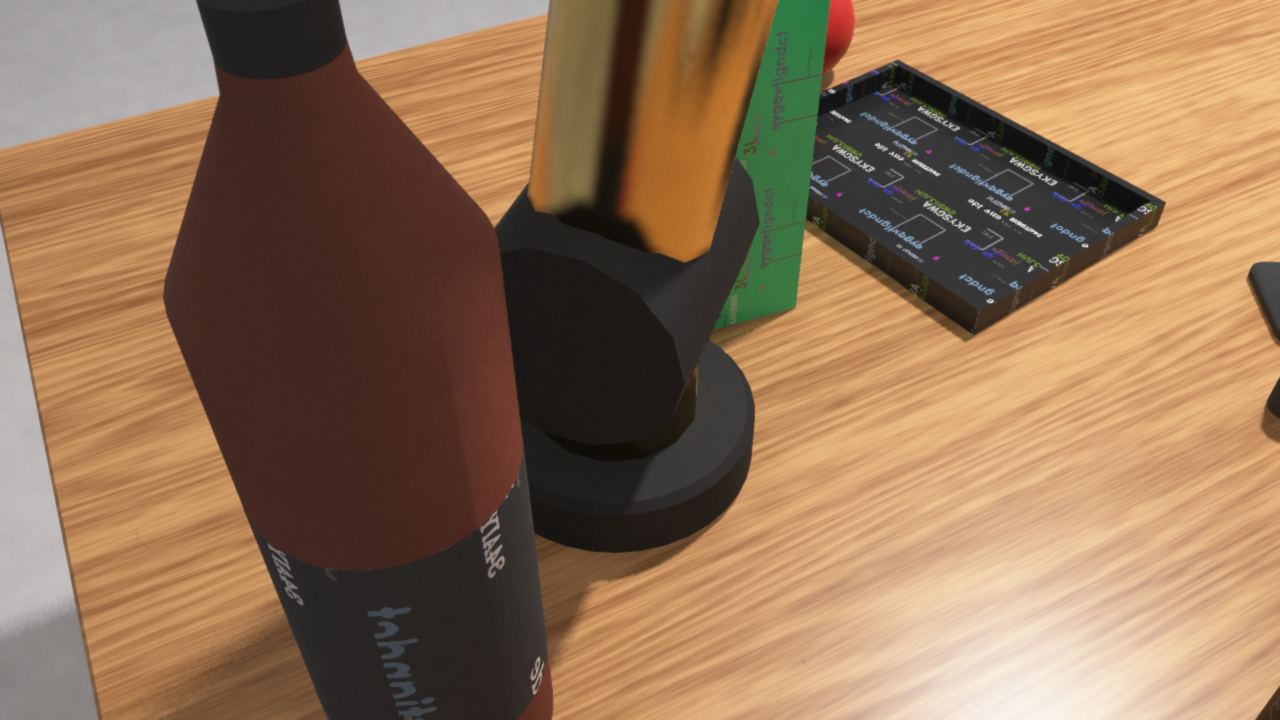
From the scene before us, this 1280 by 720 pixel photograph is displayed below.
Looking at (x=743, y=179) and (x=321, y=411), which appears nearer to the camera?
(x=321, y=411)

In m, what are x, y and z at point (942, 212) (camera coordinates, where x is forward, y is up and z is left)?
(0.700, 0.093, -0.190)

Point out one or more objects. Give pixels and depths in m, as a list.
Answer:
- bottle [359, 379]: 0.271 m

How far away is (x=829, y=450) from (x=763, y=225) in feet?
0.40

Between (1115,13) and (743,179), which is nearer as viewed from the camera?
(743,179)

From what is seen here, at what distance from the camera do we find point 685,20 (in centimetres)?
35.3

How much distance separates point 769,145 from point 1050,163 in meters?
0.27

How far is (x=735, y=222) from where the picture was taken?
47.6cm

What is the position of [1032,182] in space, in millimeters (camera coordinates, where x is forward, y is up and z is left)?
(723, 115, -254)

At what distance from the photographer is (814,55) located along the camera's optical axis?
0.53 m

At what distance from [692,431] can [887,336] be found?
0.16 metres

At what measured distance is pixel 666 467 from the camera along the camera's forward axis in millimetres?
506

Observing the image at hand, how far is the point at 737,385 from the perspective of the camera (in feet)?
1.78

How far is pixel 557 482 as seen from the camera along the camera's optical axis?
500 mm

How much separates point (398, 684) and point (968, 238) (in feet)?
1.51

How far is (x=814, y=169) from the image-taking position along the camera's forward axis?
0.74 metres

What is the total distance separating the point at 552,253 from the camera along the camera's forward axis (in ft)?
1.35

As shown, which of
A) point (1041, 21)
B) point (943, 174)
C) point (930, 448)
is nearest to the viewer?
point (930, 448)
